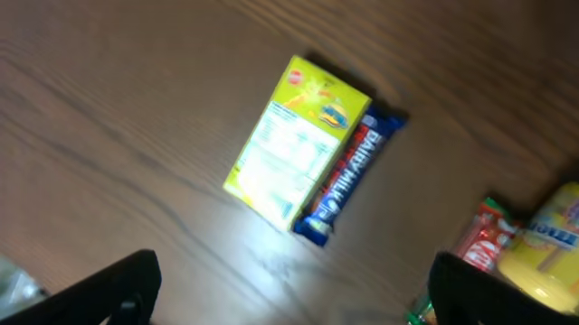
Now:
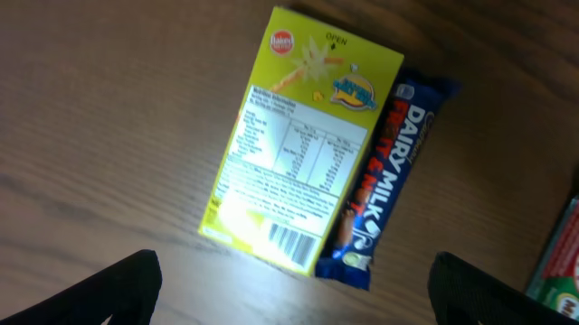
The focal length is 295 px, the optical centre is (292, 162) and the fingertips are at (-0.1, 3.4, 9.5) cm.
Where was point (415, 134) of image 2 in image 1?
[369, 149]
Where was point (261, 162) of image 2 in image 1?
[269, 149]
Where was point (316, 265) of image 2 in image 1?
[293, 224]
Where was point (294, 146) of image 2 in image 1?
[292, 143]
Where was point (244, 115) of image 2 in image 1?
[264, 117]
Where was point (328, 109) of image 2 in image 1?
[316, 123]
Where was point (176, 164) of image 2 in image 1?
[218, 142]
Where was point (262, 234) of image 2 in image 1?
[262, 195]
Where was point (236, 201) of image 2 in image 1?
[250, 171]
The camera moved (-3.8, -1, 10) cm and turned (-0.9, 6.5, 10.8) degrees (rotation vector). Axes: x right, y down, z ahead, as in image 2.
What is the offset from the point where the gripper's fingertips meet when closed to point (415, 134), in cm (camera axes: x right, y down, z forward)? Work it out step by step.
In image 1: (369, 149)
Lens distortion: small
With the camera's turn undone = (369, 149) rotated by (0.9, -6.5, -10.8) degrees = (330, 134)
Parallax in x = 330 - 415 = -85 px
Pixels from centre = 330 - 292 = 38 px
Depth = (focal length × move right - pixels from centre × move ahead) / parallax = (295 × (-3.8) - 38 × 10) / (-85) = (-1121 - 380) / (-85) = -1501 / (-85) = 17.7 cm
Right of the camera = (x - centre x) × depth / focal length = (415 - 292) × 17.7 / 295 = 7.4 cm
Down from the camera = (y - centre y) × depth / focal length = (134 - 162) × 17.7 / 295 = -1.7 cm
From the fingertips = (right, down, depth) - fingertips = (7.4, -1.7, 17.7) - (-0.1, 3.4, 9.5) = (7.5, -5.1, 8.2) cm
Is that point where the fingertips would close? no
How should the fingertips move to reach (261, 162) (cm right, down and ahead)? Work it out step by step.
In image 1: (269, 149)
Lens distortion: small
With the camera's turn undone = (269, 149) rotated by (0.9, -6.5, -10.8) degrees = (233, 152)
Parallax in x = 233 - 261 = -28 px
Pixels from centre = 233 - 292 = -59 px
Depth = (focal length × move right - pixels from centre × move ahead) / parallax = (295 × (-3.8) - (-59) × 10) / (-28) = (-1121 - (-590)) / (-28) = -531 / (-28) = 19.0 cm
Right of the camera = (x - centre x) × depth / focal length = (261 - 292) × 19.0 / 295 = -2.0 cm
Down from the camera = (y - centre y) × depth / focal length = (162 - 162) × 19.0 / 295 = 0.0 cm
From the fingertips = (right, down, depth) - fingertips = (-2.0, 0.0, 19.0) - (-0.1, 3.4, 9.5) = (-1.9, -3.4, 9.5) cm
Is that point where the fingertips would close? no
